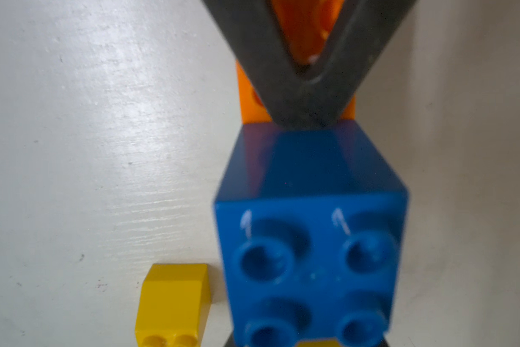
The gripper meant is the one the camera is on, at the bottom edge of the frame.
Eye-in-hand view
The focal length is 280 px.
the lego located at (175, 292) side-to-side offset relative to the gripper (centimetres; use signs: + is right): -7
the lego located at (175, 292) range from camera (centimetres): 16
